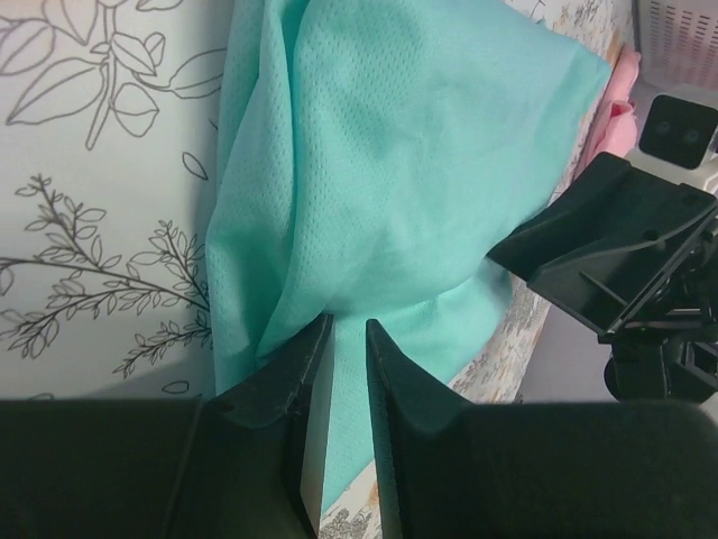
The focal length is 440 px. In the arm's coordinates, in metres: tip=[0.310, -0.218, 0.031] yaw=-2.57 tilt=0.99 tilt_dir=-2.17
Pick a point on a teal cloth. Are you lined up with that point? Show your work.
Teal cloth: at (395, 131)
Spot straight below the gripper: (344, 325)
Offset right in the picture ≈ 0.010 m
Offset up in the picture ≈ 0.064 m
Picture right, in the arm's axes = (cos(yaw), sin(yaw)) = (cos(-2.57), sin(-2.57)) = (-0.841, -0.541)
Picture up, in the arm's axes = (-sin(yaw), cos(yaw)) = (0.541, -0.841)
Move = offset right × picture right + offset up × picture up = 0.010 × (-0.841, -0.541) + 0.064 × (0.541, -0.841) = (0.026, -0.059) m
Goal = tip + move = (0.310, -0.218) + (0.026, -0.059) = (0.336, -0.277) m
Distance to move = √(0.026² + (-0.059)²) = 0.064 m
Lined up (within 0.02 m)? 0.064 ≥ 0.02, so no
